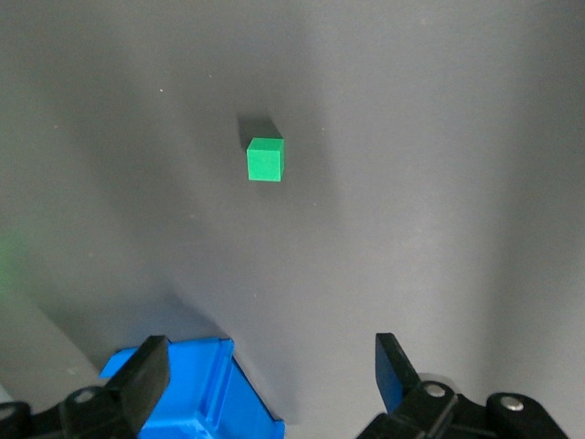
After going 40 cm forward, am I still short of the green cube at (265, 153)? no
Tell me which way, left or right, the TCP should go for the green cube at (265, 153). left
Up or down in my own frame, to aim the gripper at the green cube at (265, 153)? up
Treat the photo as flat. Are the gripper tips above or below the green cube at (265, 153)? below
